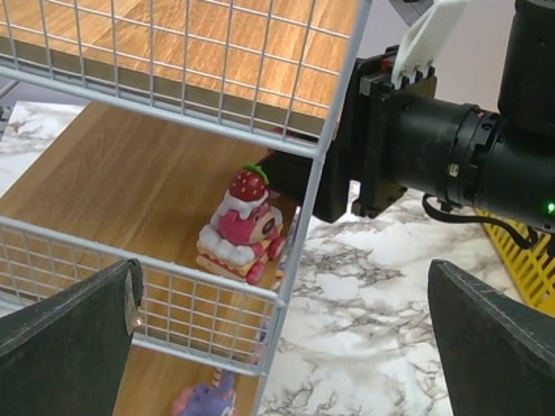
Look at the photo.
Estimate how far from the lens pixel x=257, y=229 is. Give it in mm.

307 millimeters, roughly.

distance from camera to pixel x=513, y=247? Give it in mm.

Roughly 702 millimeters from the viewpoint.

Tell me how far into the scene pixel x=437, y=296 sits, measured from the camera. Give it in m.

0.137 meters.

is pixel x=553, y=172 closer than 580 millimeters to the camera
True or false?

true

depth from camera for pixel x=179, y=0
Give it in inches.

Maybe 9.1 inches.

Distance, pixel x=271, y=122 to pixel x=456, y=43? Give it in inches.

Straight line: 29.0 inches.

